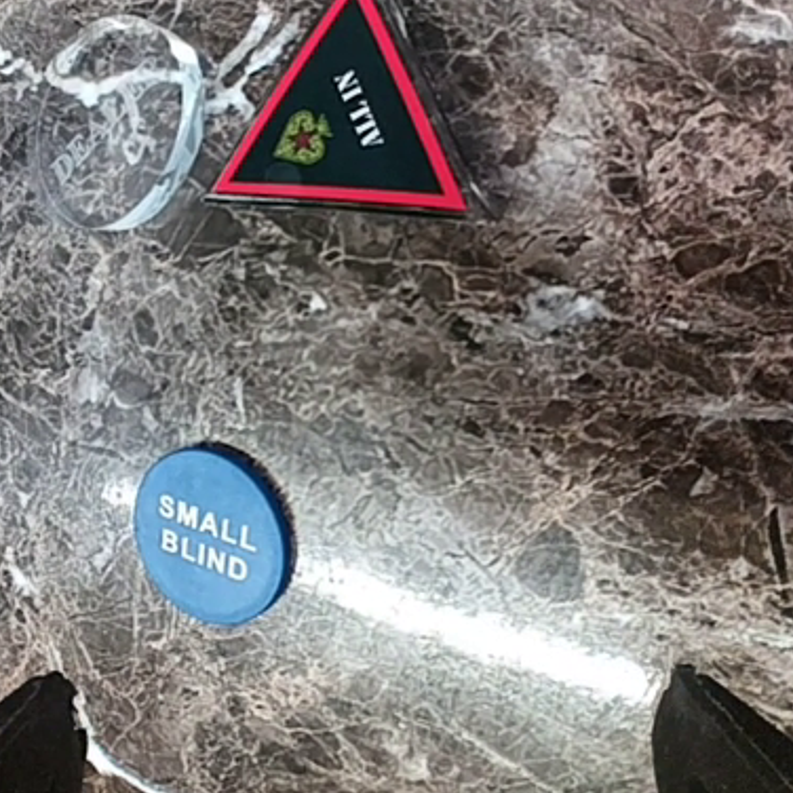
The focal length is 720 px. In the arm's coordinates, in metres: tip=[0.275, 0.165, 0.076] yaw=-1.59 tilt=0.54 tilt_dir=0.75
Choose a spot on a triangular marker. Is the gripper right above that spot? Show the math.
Triangular marker: pixel (340, 114)
Where the gripper would land: (485, 574)
Gap right in the picture ≈ -0.029 m
Gap up in the picture ≈ 0.100 m
Picture right, in the arm's axes = (cos(yaw), sin(yaw)) = (cos(-1.59), sin(-1.59)) = (-0.019, -1.000)
Picture up, in the arm's axes = (-sin(yaw), cos(yaw)) = (1.000, -0.019)
Move = gap right * picture right + gap up * picture up = -0.029 * (-0.019, -1.000) + 0.100 * (1.000, -0.019) = (0.101, 0.027) m
Target = tip + move = (0.275, 0.165) + (0.101, 0.027) = (0.376, 0.192) m
Length of the move = sqrt(0.101^2 + 0.027^2) = 0.105 m
Lined up (within 0.02 m)? 0.105 >= 0.02, so no
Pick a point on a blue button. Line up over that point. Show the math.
Blue button: pixel (214, 536)
Where the gripper would land: (485, 574)
Gap right in the picture ≈ -0.070 m
Gap up in the picture ≈ 0.002 m
Picture right, in the arm's axes = (cos(yaw), sin(yaw)) = (cos(-1.59), sin(-1.59)) = (-0.019, -1.000)
Picture up, in the arm's axes = (-sin(yaw), cos(yaw)) = (1.000, -0.019)
Move = gap right * picture right + gap up * picture up = -0.070 * (-0.019, -1.000) + 0.002 * (1.000, -0.019) = (0.003, 0.070) m
Target = tip + move = (0.275, 0.165) + (0.003, 0.070) = (0.278, 0.235) m
Length of the move = sqrt(0.003^2 + 0.070^2) = 0.070 m
Lined up to begin with (within 0.02 m)? 0.070 >= 0.02, so no
